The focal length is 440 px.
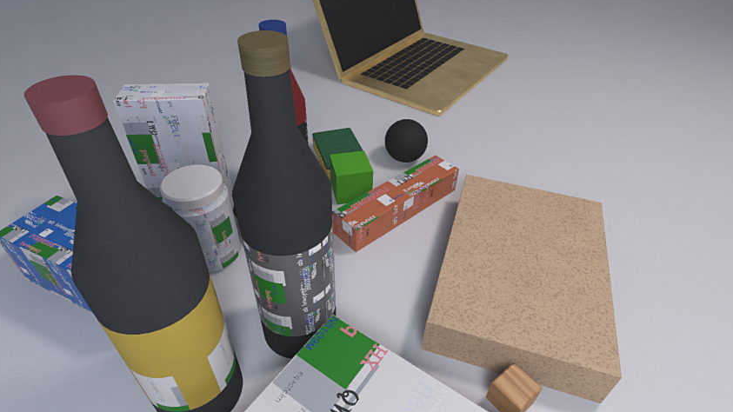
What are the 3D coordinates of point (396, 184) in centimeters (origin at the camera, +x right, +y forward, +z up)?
(4.0, 58.4, 2.8)

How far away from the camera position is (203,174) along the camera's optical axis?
472 mm

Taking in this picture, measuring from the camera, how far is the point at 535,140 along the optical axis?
753 mm

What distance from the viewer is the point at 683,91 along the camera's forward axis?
911 mm

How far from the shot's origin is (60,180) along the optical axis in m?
0.64

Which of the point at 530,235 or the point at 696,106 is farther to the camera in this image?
the point at 696,106

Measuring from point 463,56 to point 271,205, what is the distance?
815 mm

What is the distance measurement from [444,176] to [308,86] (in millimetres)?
413

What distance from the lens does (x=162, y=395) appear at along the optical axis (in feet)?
1.10

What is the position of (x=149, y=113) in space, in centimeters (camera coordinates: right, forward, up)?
(-23.4, 47.7, 10.0)

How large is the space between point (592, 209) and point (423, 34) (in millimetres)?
713

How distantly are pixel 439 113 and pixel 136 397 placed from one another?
0.63 metres

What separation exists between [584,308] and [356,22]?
723mm

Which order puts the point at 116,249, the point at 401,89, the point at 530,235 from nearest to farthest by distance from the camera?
the point at 116,249 < the point at 530,235 < the point at 401,89

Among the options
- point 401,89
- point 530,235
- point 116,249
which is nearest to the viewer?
point 116,249

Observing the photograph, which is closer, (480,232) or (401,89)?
(480,232)

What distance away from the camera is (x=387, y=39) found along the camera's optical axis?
0.99m

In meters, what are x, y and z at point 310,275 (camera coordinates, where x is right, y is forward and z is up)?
(-0.046, 0.361, -0.058)

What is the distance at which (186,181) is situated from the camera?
1.518 ft

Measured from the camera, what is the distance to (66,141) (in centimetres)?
21.5

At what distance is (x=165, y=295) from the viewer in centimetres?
27.2

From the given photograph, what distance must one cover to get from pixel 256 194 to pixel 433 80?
670 millimetres
